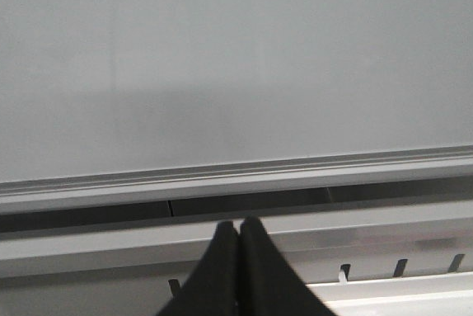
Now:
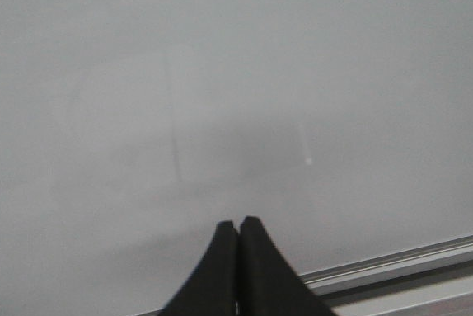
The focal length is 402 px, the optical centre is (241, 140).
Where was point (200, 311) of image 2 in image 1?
on the gripper
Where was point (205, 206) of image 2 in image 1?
[137, 44]
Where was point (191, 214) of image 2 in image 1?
[116, 52]
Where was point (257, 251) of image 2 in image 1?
on the gripper
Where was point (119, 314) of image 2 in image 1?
[5, 177]
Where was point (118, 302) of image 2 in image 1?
[5, 160]
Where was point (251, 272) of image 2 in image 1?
on the gripper
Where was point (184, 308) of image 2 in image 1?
on the gripper
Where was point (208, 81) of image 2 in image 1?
out of view
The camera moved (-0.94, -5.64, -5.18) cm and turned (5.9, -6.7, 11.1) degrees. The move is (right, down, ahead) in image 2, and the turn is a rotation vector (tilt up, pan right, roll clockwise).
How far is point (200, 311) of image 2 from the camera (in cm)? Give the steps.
In image 1: it moves with the camera, so can't triangulate
Estimated depth ~ 7.1 cm
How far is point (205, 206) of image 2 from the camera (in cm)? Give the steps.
In image 1: (137, 44)
Lens distortion: small
Corrected for the turn = (137, 44) rotated by (-5.9, 6.7, -11.1) degrees = (175, 105)
Parallax in y = 105 - 206 = -101 px
Pixels from centre = 105 - 140 = -35 px
Depth = (focal length * move down - pixels from centre * move ahead) / parallax = (402 * (-5.64) - (-35) * (-5.18)) / (-101) = (-2267.28 - 181.3) / (-101) = -2448.58 / (-101) = 24.2 cm
